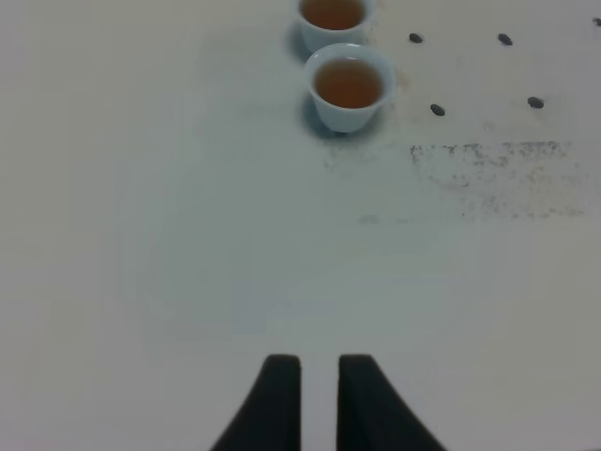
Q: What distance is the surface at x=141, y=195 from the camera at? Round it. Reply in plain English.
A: In this image, the depth of the surface at x=141, y=195 is roughly 0.39 m.
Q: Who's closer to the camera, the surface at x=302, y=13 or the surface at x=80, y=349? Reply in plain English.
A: Of the surface at x=302, y=13 and the surface at x=80, y=349, the one in front from the camera's view is the surface at x=80, y=349.
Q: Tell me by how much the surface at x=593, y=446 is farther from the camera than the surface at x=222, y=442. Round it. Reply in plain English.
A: Behind the surface at x=222, y=442, at a greater camera distance, sits the surface at x=593, y=446, by 0.24 m.
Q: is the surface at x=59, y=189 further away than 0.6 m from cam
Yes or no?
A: No.
